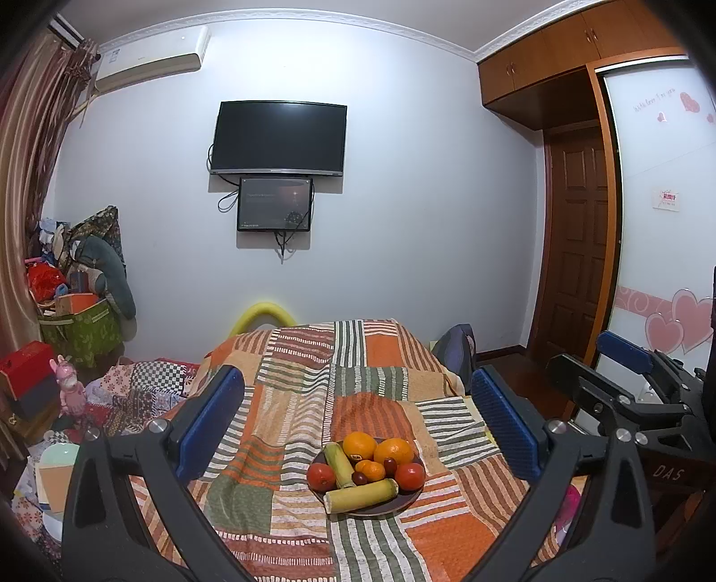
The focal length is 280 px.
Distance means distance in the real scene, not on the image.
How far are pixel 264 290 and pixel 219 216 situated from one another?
0.490m

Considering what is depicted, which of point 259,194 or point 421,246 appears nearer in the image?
point 259,194

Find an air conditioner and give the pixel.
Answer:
[151,58]

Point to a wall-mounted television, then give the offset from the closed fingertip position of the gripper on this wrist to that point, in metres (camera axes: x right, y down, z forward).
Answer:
(278,137), offset (-0.427, -0.830, 1.121)

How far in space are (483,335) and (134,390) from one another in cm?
222.0

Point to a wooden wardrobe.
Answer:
(559, 58)

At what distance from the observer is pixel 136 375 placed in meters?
0.733

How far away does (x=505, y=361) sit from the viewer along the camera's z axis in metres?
2.053

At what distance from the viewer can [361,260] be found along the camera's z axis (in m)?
1.592

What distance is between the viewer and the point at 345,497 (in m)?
0.299

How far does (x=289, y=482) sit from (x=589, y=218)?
2247mm

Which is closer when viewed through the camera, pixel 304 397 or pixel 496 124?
pixel 304 397

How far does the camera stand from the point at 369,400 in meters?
0.613

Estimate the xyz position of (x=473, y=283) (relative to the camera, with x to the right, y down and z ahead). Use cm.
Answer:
(81.8, -3.6, 185.7)

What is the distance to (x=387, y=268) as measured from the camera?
1649 millimetres

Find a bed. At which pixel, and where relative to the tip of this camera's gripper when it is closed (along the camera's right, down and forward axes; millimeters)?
(358, 371), offset (-2, 190, 591)

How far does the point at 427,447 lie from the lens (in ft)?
1.464

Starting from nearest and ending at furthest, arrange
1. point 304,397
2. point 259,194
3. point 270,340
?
point 304,397
point 270,340
point 259,194

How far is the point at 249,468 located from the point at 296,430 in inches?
5.17

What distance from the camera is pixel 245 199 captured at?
4.175 feet

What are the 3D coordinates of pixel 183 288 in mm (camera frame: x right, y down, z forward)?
(-999, -3, 1336)

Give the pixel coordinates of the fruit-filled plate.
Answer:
(405,497)
